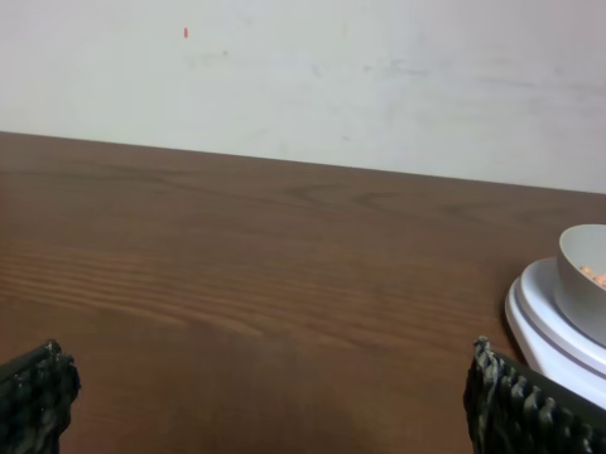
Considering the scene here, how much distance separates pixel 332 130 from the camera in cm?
59.5

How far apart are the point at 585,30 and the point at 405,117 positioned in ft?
0.743

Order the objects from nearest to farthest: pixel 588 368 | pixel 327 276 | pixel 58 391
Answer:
pixel 58 391
pixel 588 368
pixel 327 276

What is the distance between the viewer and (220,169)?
0.568m

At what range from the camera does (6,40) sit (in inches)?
21.62

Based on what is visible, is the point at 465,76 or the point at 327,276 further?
the point at 465,76

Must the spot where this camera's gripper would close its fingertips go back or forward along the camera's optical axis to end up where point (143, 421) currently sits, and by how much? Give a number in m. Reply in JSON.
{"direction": "forward", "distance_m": 0.151}

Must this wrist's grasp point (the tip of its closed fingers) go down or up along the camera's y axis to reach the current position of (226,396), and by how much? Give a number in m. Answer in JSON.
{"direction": "down", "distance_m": 0.078}

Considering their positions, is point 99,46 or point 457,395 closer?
point 457,395

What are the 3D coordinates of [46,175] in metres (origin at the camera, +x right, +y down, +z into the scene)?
(-0.332, -0.066, 0.506)

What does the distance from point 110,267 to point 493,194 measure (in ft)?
1.607

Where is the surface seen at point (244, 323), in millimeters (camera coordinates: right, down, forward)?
(-47, 77, 325)

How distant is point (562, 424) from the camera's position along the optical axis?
2.77 inches

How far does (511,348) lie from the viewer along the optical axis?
1.091ft

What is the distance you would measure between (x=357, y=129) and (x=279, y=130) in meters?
0.112

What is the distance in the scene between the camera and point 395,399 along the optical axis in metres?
0.282

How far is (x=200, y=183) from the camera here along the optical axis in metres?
0.524

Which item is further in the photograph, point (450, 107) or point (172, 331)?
point (450, 107)

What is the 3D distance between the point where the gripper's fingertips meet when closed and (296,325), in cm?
23.8

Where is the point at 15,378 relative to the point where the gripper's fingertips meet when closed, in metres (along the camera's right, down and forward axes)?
(-0.045, -0.006, -0.023)

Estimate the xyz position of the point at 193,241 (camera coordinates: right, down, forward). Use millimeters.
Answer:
(-112, 15, 414)

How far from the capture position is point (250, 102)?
0.580m

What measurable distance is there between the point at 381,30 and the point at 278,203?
25.7 centimetres

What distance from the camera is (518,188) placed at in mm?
600

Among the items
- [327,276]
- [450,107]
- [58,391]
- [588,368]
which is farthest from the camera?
[450,107]

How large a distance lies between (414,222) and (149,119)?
1.334 feet

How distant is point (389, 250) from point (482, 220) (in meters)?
0.152
